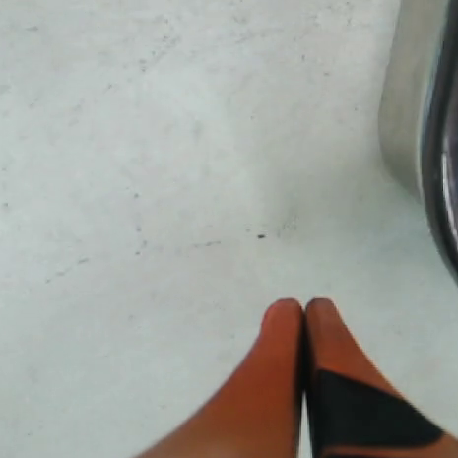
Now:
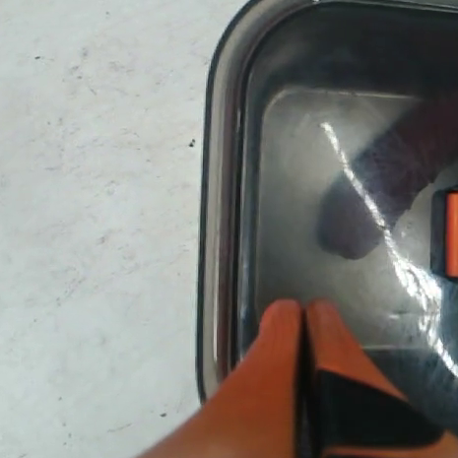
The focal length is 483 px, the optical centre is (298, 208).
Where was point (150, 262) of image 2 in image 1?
[268, 32]
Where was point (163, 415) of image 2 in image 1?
[261, 236]
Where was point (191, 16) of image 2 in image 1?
out of view
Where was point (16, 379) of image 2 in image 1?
[80, 161]
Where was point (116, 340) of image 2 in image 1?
[214, 132]
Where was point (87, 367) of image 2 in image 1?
[173, 161]
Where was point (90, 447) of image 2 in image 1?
[168, 261]
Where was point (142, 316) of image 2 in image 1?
[249, 106]
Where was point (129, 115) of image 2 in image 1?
out of view
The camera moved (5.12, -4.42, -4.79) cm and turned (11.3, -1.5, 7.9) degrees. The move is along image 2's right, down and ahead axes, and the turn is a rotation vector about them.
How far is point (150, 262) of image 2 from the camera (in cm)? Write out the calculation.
In image 1: (268, 32)
Lens distortion: small
With the camera's turn undone = (268, 32) rotated by (-11.3, 1.5, -7.9) degrees = (265, 138)
Parallax in y = 138 - 262 = -124 px
Pixels from centre = 138 - 208 = -70 px
Depth = (focal length × move down - pixels from centre × move ahead) / parallax = (483 × (-4.42) - (-70) × (-4.79)) / (-124) = (-2134.86 - 335.3) / (-124) = -2470.16 / (-124) = 19.9 cm
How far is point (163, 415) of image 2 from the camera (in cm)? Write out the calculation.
In image 1: (261, 236)
Lens distortion: small
With the camera's turn undone = (261, 236) rotated by (-11.3, 1.5, -7.9) degrees = (284, 338)
Parallax in x = 284 - 163 = 121 px
Pixels from centre = 284 - 298 = -14 px
Depth = (focal length × move right - pixels from centre × move ahead) / parallax = (483 × 5.12 - (-14) × (-4.79)) / 121 = (2472.96 - 67.06) / 121 = 2405.9 / 121 = 19.9 cm
